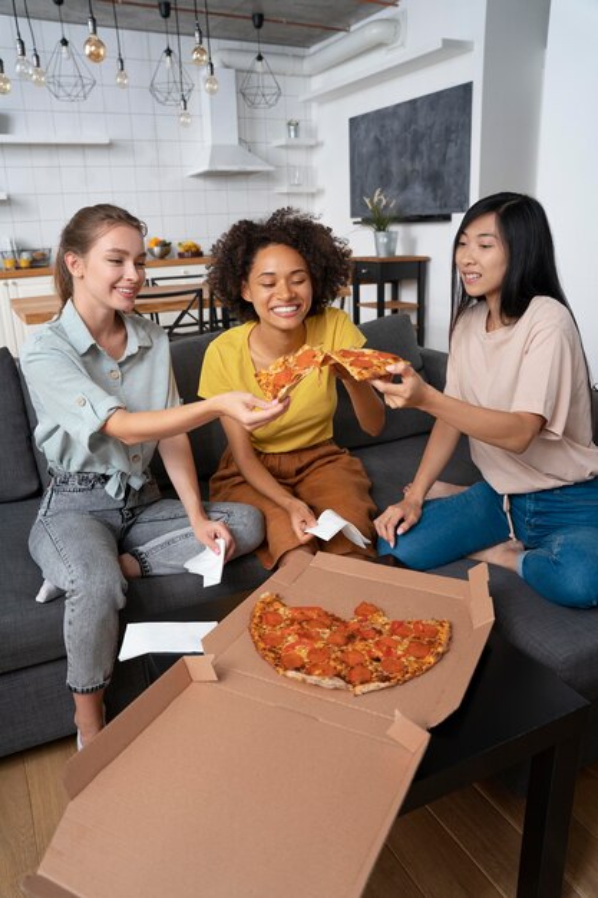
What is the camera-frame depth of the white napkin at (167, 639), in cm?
121.6
